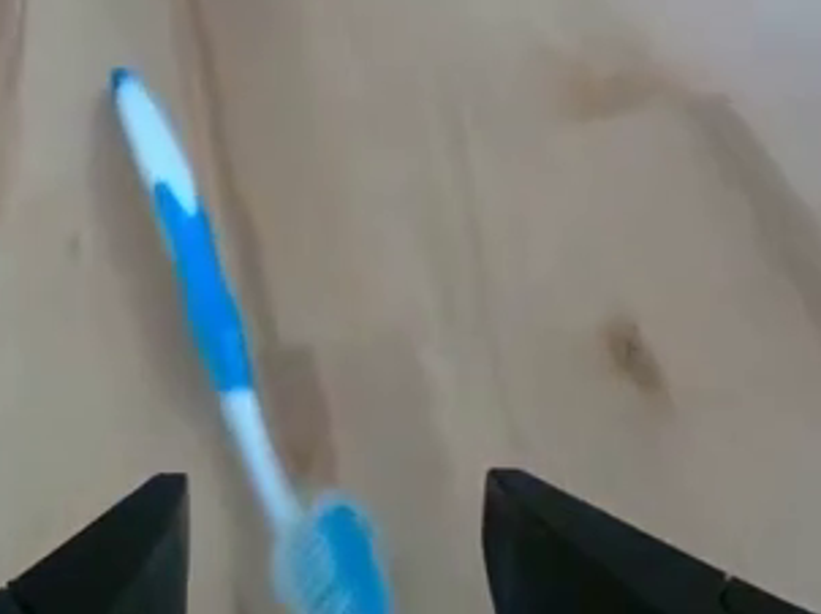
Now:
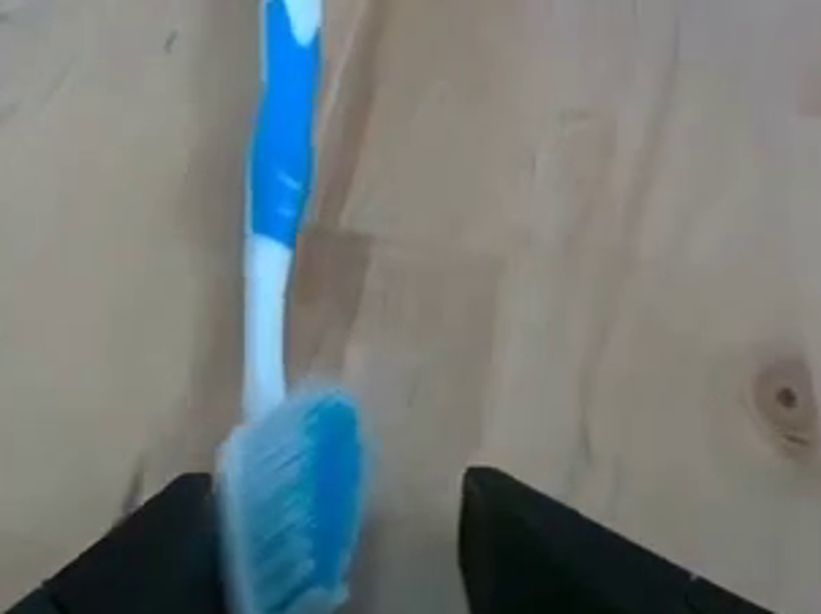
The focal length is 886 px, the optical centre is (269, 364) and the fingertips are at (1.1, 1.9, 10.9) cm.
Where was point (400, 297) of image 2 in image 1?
[348, 383]
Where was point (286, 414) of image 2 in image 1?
[308, 527]
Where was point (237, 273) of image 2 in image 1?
[222, 427]
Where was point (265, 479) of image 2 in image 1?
[312, 583]
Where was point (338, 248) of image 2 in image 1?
[288, 361]
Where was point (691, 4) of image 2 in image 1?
[445, 62]
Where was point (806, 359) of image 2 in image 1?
[633, 319]
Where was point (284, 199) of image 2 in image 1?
[229, 350]
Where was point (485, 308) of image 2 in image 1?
[410, 371]
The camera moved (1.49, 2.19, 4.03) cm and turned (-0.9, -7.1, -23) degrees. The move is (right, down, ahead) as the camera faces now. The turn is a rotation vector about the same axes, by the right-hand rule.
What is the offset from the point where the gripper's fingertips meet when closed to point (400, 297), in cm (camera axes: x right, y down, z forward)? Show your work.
Same point in image 1: (348, 383)
Lens distortion: small
Corrected for the turn = (348, 383) rotated by (0.9, 7.1, 23) degrees = (446, 422)
Disparity in y = 422 − 297 = 125 px
Pixels from centre = 422 − 364 = 58 px
Depth = (focal length × move down − pixels from centre × move ahead) ÷ disparity = (886 × 2.19 − 58 × 4.03) ÷ 125 = (1940.34 − 233.74) ÷ 125 = 1706.6 ÷ 125 = 13.7 cm
Right of the camera = (x − centre x) × depth ÷ focal length = (400 − 269) × 13.7 ÷ 886 = 2.0 cm
Down from the camera = (y − centre y) × depth ÷ focal length = (297 − 364) × 13.7 ÷ 886 = -1.0 cm
From the fingertips = (right, down, depth) − fingertips = (2.0, -1.0, 13.7) − (1.1, 1.9, 10.9) = (0.9, -2.9, 2.8) cm
Between the fingers? no
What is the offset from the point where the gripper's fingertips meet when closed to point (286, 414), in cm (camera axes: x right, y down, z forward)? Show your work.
Same point in image 1: (308, 527)
Lens distortion: small
Corrected for the turn = (308, 527) rotated by (0.9, 7.1, 23) degrees = (351, 538)
Disparity in y = 538 − 414 = 124 px
Pixels from centre = 538 − 364 = 174 px
Depth = (focal length × move down − pixels from centre × move ahead) ÷ disparity = (886 × 2.19 − 174 × 4.03) ÷ 124 = (1940.34 − 701.22) ÷ 124 = 1239.12 ÷ 124 = 10.0 cm
Right of the camera = (x − centre x) × depth ÷ focal length = (286 − 269) × 10.0 ÷ 886 = 0.2 cm
Down from the camera = (y − centre y) × depth ÷ focal length = (414 − 364) × 10.0 ÷ 886 = 0.6 cm
From the fingertips = (right, down, depth) − fingertips = (0.2, 0.6, 10.0) − (1.1, 1.9, 10.9) = (-0.9, -1.3, -0.9) cm
Between the fingers? maybe
